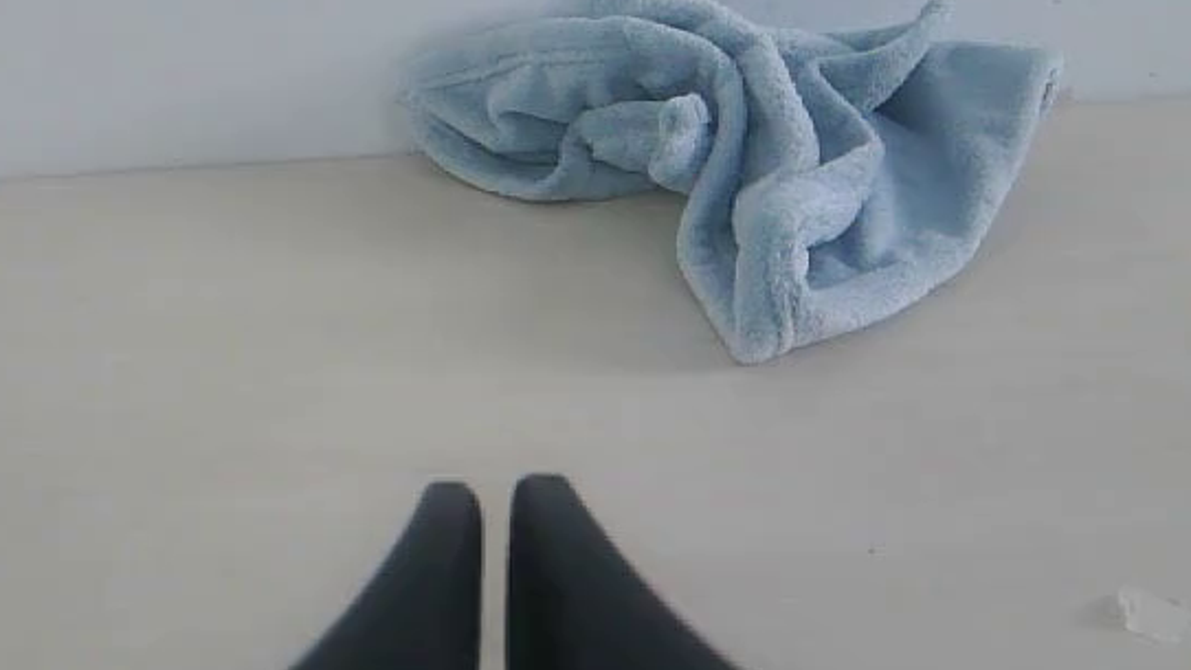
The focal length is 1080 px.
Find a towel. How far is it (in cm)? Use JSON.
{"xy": [763, 148], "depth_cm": 47.9}
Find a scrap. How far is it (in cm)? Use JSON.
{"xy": [1148, 609], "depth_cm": 34.0}
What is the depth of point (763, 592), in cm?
35.5
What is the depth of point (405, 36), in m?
0.638
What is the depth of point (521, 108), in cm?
57.1
